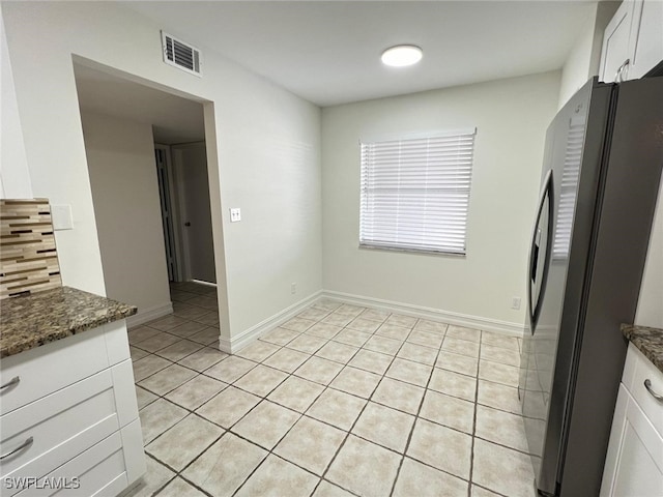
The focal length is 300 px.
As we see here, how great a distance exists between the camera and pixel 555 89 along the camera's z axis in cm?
249

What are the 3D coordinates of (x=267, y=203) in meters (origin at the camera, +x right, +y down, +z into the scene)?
(-0.61, -0.43, 2.86)

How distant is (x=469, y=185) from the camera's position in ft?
9.55

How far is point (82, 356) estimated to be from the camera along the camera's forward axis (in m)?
1.13

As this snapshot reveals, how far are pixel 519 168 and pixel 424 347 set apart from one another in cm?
184

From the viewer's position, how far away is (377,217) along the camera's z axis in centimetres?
345

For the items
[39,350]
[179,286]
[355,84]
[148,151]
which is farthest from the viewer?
[179,286]

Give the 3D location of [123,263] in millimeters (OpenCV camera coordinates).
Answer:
(-2228, 161, 3191)

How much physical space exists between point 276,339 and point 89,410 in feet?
5.87

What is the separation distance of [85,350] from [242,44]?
6.79ft

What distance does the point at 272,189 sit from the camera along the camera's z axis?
115 inches

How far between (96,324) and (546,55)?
10.6ft

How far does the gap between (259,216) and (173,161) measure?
2.83 meters

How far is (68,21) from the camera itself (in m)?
1.45

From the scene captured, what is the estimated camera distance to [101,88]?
2221mm

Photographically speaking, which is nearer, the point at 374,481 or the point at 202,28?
the point at 374,481

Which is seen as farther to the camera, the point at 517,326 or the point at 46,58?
the point at 517,326

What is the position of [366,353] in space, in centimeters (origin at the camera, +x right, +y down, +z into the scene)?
(30, 92, 261)

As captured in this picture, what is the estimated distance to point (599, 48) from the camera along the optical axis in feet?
5.56

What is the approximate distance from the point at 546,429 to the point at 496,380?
3.36 feet

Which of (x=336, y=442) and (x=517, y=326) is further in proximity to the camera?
(x=517, y=326)

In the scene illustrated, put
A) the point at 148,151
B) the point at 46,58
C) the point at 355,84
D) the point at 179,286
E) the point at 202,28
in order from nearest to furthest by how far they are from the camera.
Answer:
the point at 46,58 < the point at 202,28 < the point at 355,84 < the point at 148,151 < the point at 179,286

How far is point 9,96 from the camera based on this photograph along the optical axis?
4.19 ft
